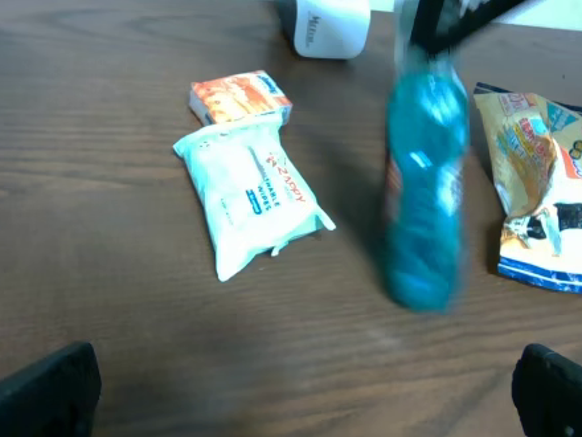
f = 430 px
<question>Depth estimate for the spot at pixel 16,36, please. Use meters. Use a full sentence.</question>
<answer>The spot at pixel 16,36 sits 0.408 m from the camera.</answer>
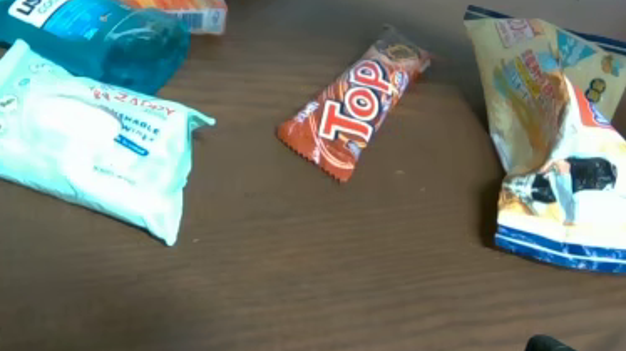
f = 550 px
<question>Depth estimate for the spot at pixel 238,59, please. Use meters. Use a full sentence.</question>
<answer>The spot at pixel 238,59 sits 0.394 m from the camera.</answer>
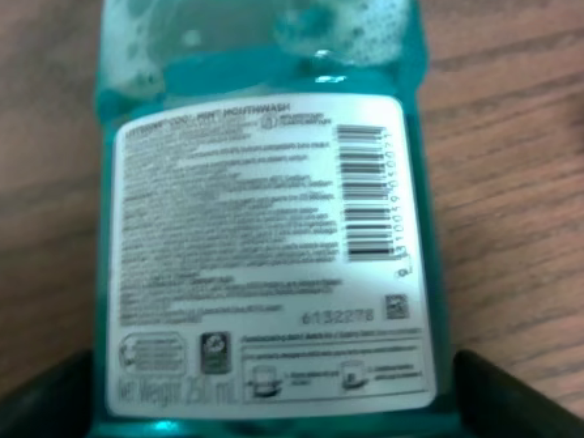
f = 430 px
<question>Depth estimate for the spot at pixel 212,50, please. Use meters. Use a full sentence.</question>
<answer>The spot at pixel 212,50 sits 0.084 m from the camera.</answer>
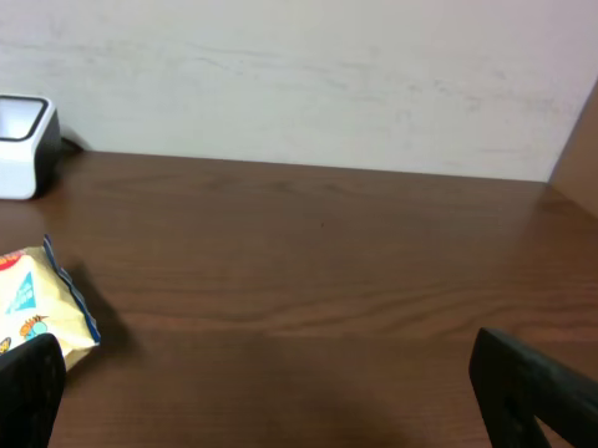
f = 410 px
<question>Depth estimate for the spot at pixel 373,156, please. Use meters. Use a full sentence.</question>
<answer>The spot at pixel 373,156 sits 0.652 m from the camera.</answer>
